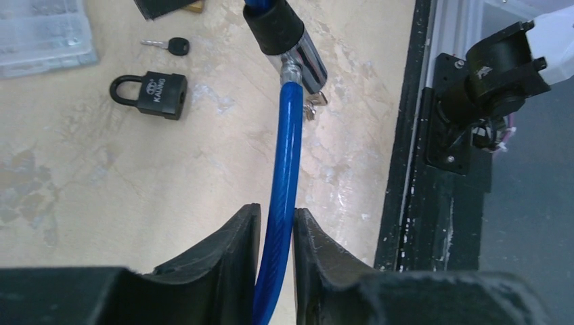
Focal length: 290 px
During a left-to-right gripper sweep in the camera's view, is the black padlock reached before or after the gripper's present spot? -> Before.
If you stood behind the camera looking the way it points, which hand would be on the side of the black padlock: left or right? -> Left.
